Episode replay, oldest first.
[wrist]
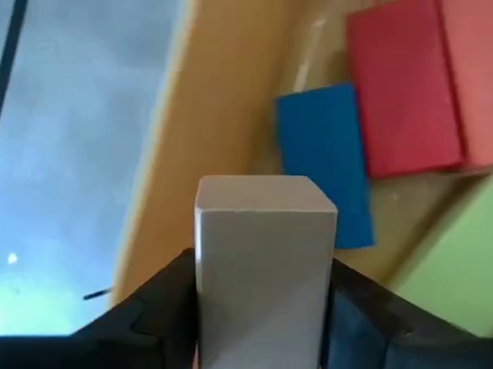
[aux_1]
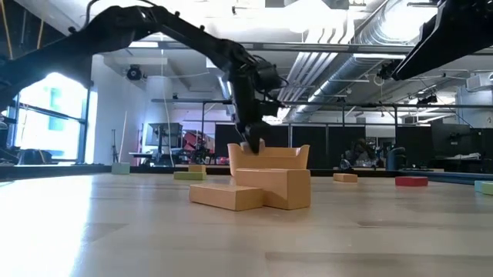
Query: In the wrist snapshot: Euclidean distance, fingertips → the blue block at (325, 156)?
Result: The fingertips are 4.8 cm from the blue block at (325, 156).
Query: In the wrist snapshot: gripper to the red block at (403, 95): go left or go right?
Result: Right.
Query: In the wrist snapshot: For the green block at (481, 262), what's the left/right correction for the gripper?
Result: That's 7.0 cm right.
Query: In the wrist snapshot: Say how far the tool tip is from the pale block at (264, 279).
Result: Approximately 3.1 cm.
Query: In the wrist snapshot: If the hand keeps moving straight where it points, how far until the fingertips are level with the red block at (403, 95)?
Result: Roughly 2.6 cm ahead of the tips.
